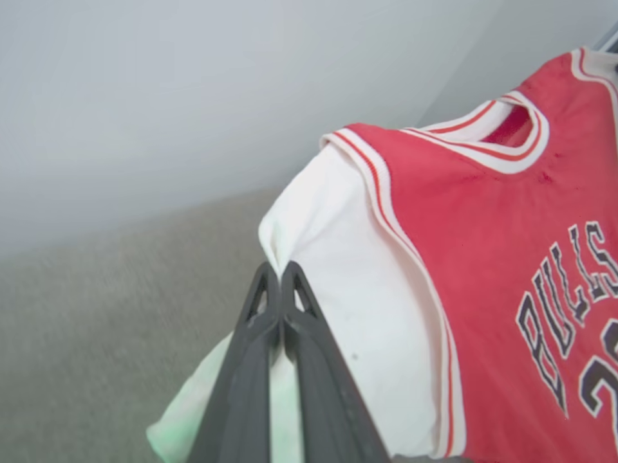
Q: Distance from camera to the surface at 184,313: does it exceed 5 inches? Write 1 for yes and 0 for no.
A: 1
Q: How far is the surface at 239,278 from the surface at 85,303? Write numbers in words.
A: Four inches.
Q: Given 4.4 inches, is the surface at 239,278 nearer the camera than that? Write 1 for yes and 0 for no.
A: 0
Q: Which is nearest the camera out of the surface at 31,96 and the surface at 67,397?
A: The surface at 67,397.
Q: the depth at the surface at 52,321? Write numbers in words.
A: Seven inches.
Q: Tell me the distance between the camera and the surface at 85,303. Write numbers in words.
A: Seven inches.
